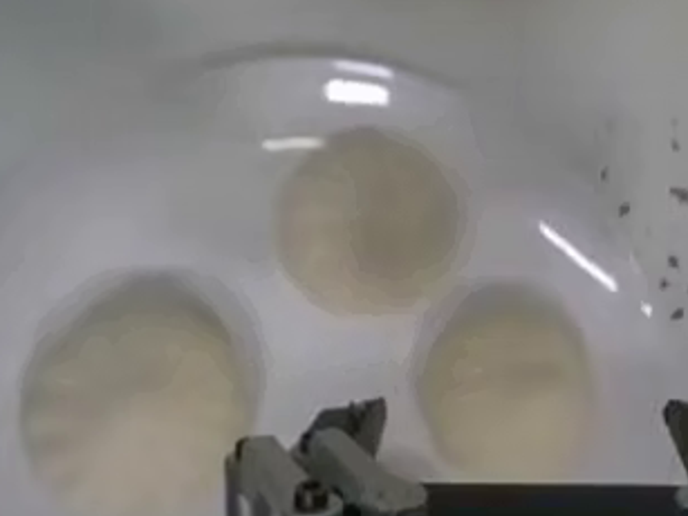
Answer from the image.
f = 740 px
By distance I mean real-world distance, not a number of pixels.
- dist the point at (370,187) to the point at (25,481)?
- Estimated: 17.6 centimetres.
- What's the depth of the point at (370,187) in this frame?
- That's 34.1 centimetres.
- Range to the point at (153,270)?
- Close to 32.2 centimetres.
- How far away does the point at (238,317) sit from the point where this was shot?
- Its depth is about 32.4 centimetres.
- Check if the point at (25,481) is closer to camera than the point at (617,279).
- yes
